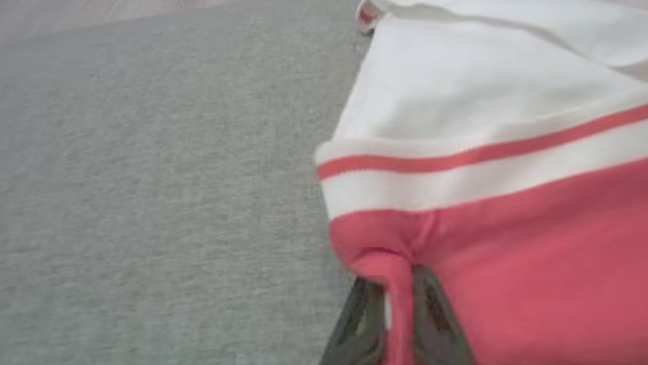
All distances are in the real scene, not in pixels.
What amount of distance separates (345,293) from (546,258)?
4.6 centimetres

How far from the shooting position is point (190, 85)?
18.0 centimetres

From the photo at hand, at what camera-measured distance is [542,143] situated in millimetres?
97

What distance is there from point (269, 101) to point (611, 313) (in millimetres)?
125

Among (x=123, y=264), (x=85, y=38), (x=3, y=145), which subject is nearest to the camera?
(x=123, y=264)

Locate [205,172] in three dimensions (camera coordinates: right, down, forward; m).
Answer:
(-0.035, -0.003, 0.139)

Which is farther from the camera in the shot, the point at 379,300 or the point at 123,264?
the point at 123,264

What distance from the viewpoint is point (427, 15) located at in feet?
0.43

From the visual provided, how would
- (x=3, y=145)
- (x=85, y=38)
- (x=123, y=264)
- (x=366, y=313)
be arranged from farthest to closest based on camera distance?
(x=85, y=38) > (x=3, y=145) > (x=123, y=264) > (x=366, y=313)

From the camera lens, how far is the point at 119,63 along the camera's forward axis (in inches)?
8.27

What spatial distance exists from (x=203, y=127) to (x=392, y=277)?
9.5 centimetres

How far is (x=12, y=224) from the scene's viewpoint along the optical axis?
144mm

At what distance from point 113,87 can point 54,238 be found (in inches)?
3.13

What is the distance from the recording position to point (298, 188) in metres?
0.12

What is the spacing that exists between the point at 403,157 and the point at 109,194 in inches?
3.70

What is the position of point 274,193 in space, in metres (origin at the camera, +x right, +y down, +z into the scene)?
(-0.014, 0.003, 0.126)

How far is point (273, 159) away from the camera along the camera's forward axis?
13.6cm

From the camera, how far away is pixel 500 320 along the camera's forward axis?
0.264 ft

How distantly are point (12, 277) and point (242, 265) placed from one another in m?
0.07

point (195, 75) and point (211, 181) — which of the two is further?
point (195, 75)

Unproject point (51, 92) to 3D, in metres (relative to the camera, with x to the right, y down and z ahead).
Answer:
(-0.113, -0.036, 0.202)

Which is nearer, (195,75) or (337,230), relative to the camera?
(337,230)

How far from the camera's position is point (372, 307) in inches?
3.40
